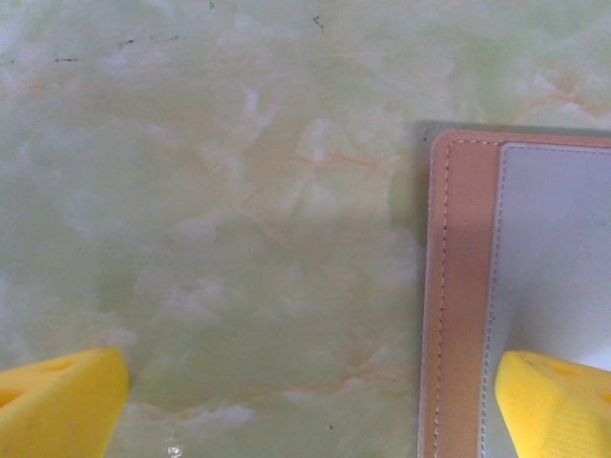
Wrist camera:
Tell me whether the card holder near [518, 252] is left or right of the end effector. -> Right!
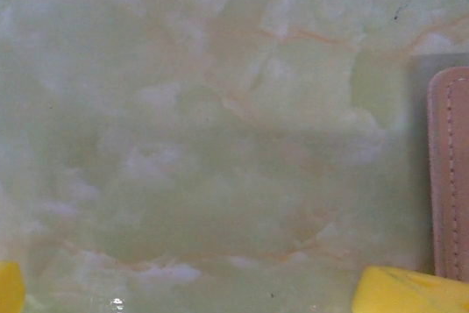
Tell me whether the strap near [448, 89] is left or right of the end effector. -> Right!
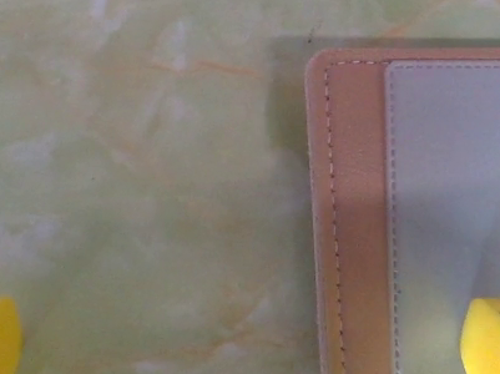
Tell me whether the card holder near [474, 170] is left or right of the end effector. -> Right!
